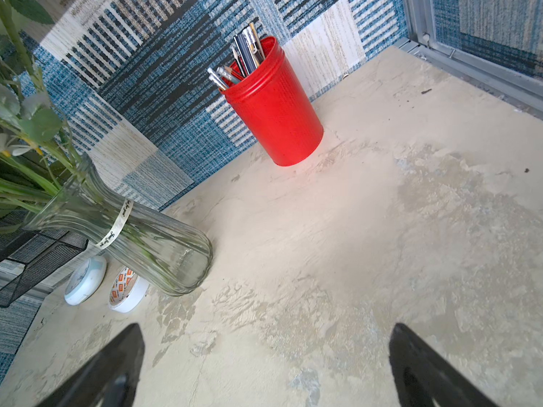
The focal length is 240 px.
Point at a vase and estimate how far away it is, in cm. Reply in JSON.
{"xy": [164, 249], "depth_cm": 34.2}
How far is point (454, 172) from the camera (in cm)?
26.3
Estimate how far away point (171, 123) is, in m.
0.52
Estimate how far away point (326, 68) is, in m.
0.50
